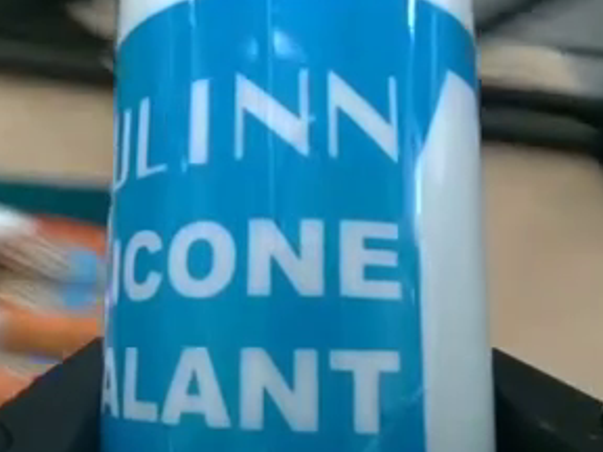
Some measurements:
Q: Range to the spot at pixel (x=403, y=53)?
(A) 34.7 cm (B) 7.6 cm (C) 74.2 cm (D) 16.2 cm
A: B
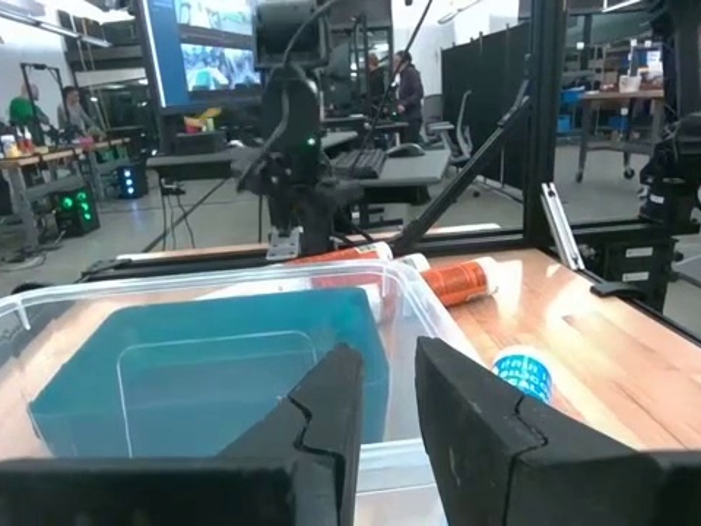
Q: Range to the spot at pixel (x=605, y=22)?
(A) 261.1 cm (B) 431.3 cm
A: B
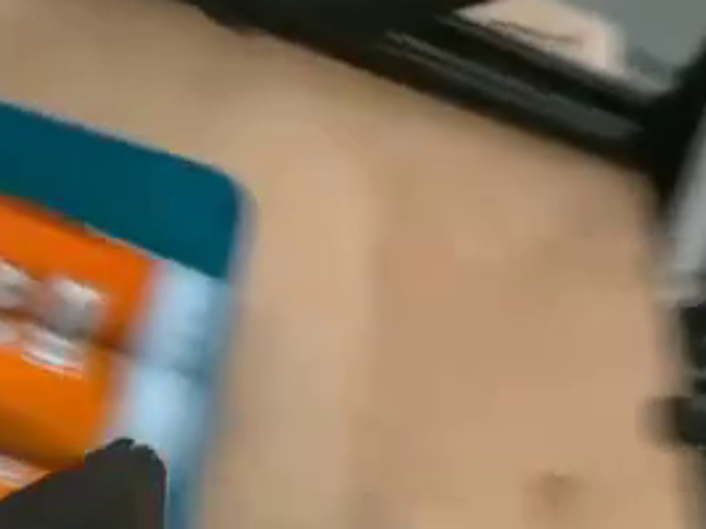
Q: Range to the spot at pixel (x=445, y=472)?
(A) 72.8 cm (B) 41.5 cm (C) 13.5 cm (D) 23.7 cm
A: B
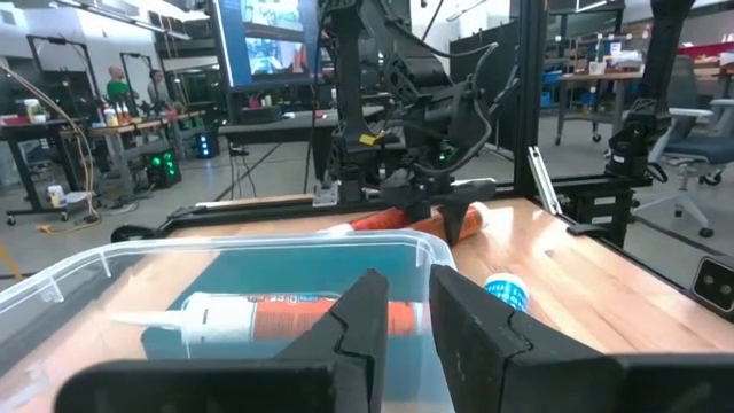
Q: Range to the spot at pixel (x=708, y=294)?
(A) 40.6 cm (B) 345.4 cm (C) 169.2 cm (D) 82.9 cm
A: A
